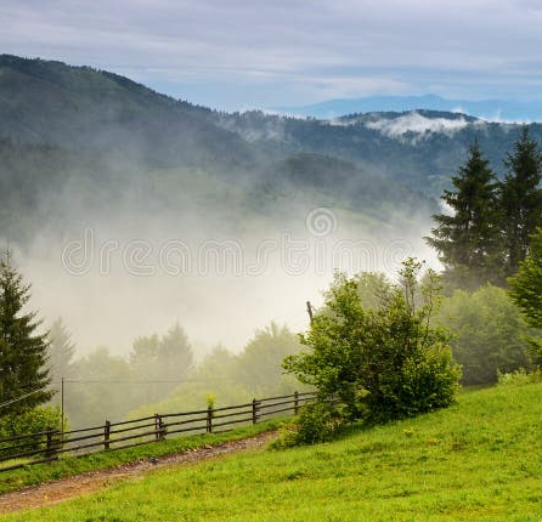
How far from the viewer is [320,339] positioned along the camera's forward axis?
1260 inches

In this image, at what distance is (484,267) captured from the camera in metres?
78.9

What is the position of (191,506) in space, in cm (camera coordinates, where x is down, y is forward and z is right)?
(694, 1878, -226)

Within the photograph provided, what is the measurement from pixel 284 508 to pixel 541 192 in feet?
236

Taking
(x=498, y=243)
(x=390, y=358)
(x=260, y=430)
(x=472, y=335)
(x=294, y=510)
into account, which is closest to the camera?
(x=294, y=510)

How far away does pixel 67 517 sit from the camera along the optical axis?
18.4 meters

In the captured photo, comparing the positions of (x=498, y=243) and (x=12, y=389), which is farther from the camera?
(x=498, y=243)

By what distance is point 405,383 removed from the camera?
3104 centimetres

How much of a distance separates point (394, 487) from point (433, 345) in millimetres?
14661

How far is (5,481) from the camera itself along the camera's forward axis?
26341 mm

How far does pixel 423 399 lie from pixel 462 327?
29664mm

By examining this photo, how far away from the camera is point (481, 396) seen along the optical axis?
31179 mm

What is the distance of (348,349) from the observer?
104 ft

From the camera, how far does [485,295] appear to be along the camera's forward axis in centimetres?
6142

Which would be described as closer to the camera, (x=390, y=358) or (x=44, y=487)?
(x=44, y=487)

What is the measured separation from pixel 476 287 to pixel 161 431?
52078 mm

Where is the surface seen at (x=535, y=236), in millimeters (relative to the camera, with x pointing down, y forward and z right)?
(-1588, 42665, 16752)

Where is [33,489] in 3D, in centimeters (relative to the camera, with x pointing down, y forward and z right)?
(897, 2582, -932)

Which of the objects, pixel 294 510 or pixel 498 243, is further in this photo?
pixel 498 243

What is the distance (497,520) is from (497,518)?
0.17 metres

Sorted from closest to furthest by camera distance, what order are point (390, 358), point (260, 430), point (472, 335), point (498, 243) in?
point (390, 358) → point (260, 430) → point (472, 335) → point (498, 243)

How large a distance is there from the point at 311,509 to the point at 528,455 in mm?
7607

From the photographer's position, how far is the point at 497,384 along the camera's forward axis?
171 ft
